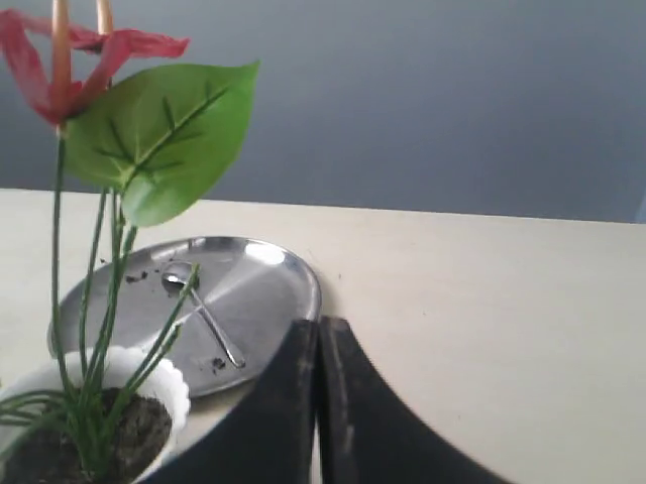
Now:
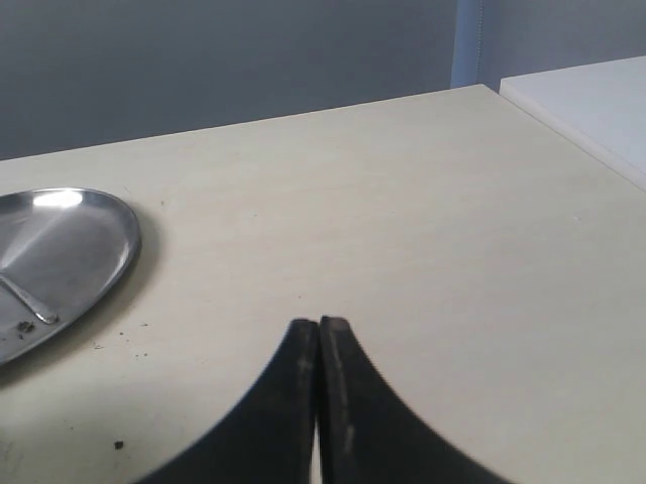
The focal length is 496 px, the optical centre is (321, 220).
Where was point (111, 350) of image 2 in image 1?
hidden
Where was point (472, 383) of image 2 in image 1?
out of view
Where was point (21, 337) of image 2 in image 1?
[214, 372]
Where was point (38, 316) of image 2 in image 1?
[230, 356]
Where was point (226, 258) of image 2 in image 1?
[392, 350]
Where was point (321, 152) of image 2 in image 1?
[495, 263]
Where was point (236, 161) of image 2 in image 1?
[410, 251]
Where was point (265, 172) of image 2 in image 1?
[437, 270]
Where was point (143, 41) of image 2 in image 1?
[345, 117]
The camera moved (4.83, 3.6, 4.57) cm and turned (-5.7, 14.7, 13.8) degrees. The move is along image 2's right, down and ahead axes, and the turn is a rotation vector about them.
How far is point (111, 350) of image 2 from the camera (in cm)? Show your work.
Same point in image 1: hidden, so can't triangulate
Depth by eye ≈ 35.2 cm
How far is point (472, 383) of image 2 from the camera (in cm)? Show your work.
Same point in image 1: out of view, so can't triangulate
Depth by eye ≈ 30.1 cm
